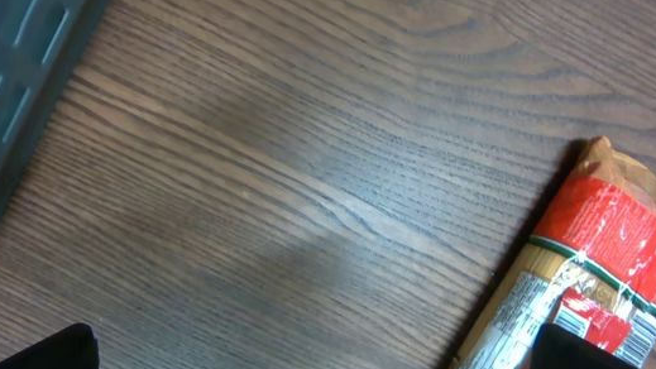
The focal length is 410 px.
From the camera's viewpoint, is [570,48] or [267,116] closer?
[267,116]

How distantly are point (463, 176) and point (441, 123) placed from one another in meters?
0.03

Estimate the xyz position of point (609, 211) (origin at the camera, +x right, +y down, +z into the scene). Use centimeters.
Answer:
(14.2, 1.4, 21.2)

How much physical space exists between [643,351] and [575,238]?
70 mm

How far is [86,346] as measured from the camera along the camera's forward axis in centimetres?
8.6

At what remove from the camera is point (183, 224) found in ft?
0.70

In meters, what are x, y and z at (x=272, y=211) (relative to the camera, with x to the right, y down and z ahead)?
(-0.030, 0.015, 0.221)

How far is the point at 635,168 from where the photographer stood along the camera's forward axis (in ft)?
0.73

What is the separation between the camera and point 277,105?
0.733 feet

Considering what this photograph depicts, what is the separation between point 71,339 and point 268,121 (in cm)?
15.7

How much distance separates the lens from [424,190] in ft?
0.76

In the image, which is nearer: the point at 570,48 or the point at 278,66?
the point at 278,66

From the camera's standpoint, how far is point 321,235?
223 millimetres

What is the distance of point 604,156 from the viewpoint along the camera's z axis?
0.726ft

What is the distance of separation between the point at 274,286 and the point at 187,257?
0.05 metres

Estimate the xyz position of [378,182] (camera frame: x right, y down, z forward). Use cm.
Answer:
(2.7, -0.1, 22.8)

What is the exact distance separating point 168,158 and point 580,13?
0.814 ft

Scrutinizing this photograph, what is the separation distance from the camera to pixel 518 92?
0.24 metres

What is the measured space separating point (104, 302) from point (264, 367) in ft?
0.30

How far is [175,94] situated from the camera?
21.7cm
